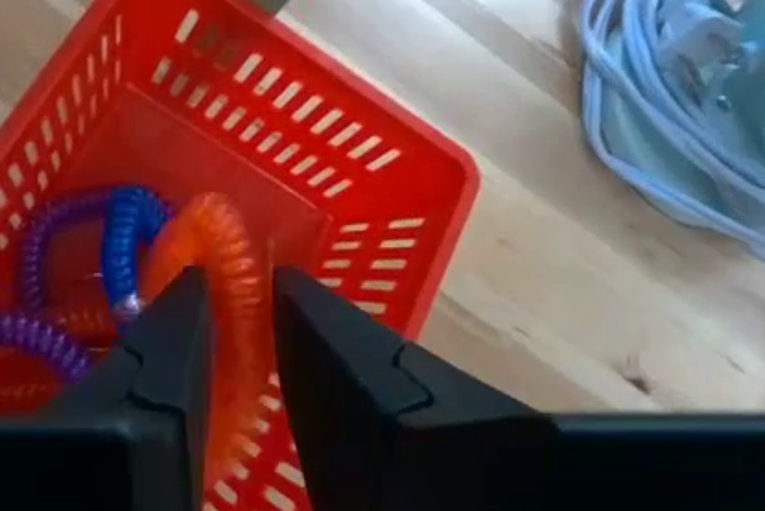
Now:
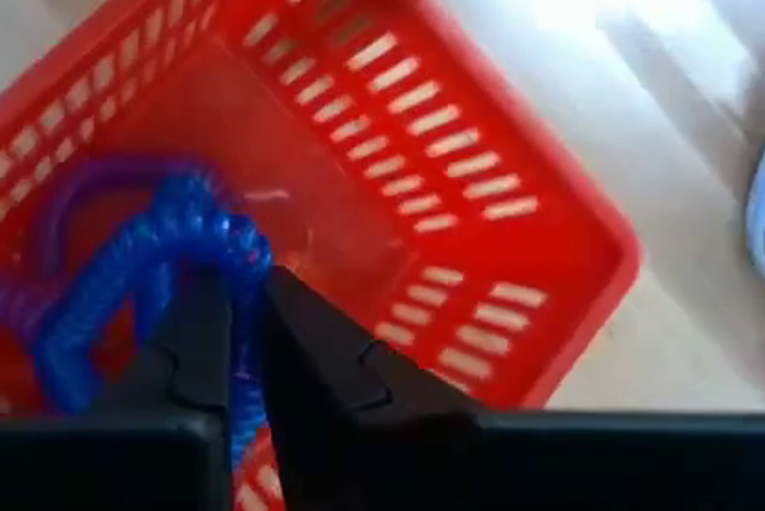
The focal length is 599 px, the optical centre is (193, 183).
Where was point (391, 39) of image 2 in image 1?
[258, 55]
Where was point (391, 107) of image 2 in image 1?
[274, 106]
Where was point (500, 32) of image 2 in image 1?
[354, 25]
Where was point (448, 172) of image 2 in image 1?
[331, 145]
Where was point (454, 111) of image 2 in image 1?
[318, 99]
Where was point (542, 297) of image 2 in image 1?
[420, 221]
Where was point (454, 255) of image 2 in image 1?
[355, 209]
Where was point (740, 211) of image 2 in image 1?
[577, 119]
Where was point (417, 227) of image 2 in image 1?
[326, 194]
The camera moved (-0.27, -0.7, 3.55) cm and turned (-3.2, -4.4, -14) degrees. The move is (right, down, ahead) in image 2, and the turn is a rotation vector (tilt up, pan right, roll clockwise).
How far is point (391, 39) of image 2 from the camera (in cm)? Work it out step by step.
Same point in image 1: (258, 55)
Lens distortion: small
Corrected for the turn = (258, 55) rotated by (3.2, 4.4, 14) degrees = (340, 44)
Disparity in x = 340 − 391 = -51 px
Pixels from centre = 340 − 193 = 147 px
Depth = (focal length × move right − pixels from centre × move ahead) / disparity = (599 × (-0.27) − 147 × 3.55) / (-51) = (-161.73 − 521.85) / (-51) = -683.58 / (-51) = 13.4 cm
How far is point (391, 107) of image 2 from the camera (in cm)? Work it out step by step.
Same point in image 1: (274, 106)
Lens distortion: small
Corrected for the turn = (274, 106) rotated by (3.2, 4.4, 14) degrees = (343, 99)
Disparity in x = 343 − 391 = -48 px
Pixels from centre = 343 − 193 = 150 px
Depth = (focal length × move right − pixels from centre × move ahead) / disparity = (599 × (-0.27) − 150 × 3.55) / (-48) = (-161.73 − 532.5) / (-48) = -694.23 / (-48) = 14.5 cm
